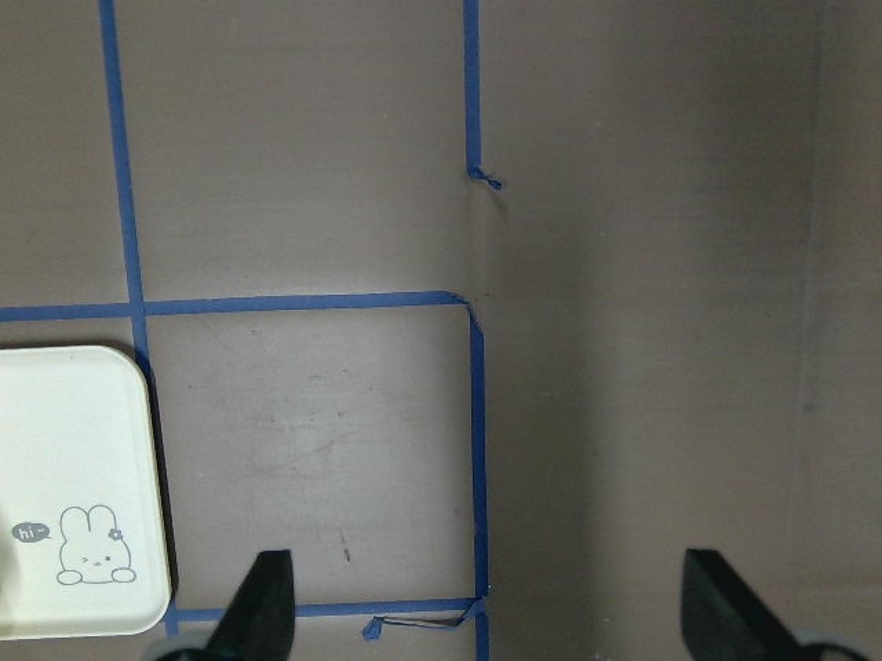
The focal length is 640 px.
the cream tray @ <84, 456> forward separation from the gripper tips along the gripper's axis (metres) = 0.299
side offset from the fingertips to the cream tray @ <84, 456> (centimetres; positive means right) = -27.8
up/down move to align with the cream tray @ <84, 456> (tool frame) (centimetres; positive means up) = -6.7
